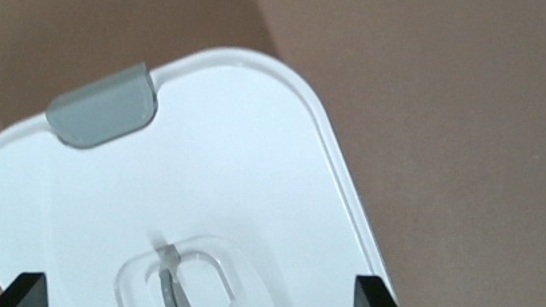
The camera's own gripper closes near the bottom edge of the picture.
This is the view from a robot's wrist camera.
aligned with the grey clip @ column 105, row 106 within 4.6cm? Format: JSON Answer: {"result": false}
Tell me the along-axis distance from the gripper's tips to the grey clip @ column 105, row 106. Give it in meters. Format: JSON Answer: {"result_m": 0.130}
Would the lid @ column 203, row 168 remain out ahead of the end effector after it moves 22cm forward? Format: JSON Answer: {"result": false}
